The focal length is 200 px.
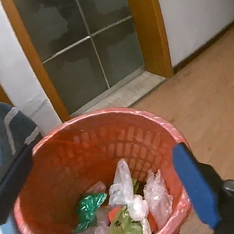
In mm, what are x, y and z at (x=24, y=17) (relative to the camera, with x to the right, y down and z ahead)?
(-600, -643, 1065)

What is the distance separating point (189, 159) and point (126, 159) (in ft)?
1.13

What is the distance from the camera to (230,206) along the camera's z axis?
6.5 cm

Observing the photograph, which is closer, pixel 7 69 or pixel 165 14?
pixel 7 69

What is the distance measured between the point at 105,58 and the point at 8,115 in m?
1.11

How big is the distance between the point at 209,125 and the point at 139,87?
75.1cm

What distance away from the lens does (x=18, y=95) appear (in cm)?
99.5

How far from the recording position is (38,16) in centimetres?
111.6

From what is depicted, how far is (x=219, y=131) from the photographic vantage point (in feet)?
3.67

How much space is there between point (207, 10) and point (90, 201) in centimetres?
213.7

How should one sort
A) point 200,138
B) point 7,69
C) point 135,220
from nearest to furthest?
point 135,220 → point 7,69 → point 200,138

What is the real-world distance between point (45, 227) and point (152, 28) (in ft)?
4.97

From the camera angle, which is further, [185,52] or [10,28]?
[185,52]

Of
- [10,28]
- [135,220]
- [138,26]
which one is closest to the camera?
[135,220]

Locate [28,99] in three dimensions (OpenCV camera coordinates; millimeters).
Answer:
(-503, -89, 1040)

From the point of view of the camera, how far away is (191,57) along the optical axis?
1800mm

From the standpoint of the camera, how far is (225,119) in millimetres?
1172

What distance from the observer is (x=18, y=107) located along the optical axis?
1022mm

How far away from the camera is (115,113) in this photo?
360 mm

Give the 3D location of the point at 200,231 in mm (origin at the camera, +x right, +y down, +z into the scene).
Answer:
(385, 535, 736)

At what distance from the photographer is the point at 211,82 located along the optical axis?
4.906 ft

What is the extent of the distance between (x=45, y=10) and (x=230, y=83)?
151.6cm
